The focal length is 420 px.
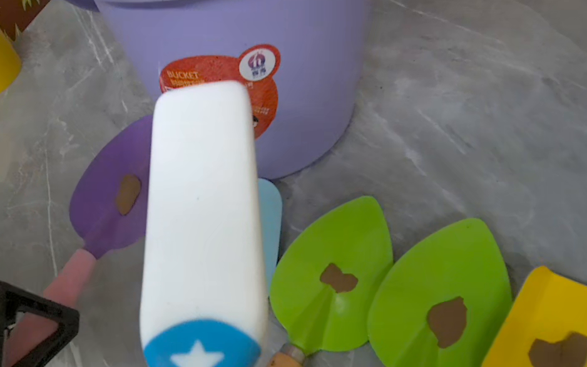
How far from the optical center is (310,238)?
0.304 m

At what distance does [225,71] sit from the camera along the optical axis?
0.249 meters

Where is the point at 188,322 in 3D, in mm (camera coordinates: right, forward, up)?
(-26, 97, -32)

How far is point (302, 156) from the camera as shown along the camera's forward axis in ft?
1.107

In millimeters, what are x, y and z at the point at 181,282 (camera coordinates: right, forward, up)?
(-29, 105, -24)

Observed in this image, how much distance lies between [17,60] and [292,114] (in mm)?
417

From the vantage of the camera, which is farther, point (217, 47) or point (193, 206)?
point (217, 47)

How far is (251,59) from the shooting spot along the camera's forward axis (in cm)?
24.6

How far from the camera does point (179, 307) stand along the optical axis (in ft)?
0.329

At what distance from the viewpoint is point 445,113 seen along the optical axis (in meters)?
0.378

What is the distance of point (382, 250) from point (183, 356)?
8.75 inches

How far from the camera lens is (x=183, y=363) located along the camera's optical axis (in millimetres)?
89

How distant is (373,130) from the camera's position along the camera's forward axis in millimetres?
375

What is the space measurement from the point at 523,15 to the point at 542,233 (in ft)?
0.668

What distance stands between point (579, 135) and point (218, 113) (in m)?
0.301

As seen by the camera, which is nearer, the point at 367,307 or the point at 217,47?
the point at 217,47

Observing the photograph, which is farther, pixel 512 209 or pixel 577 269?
pixel 512 209
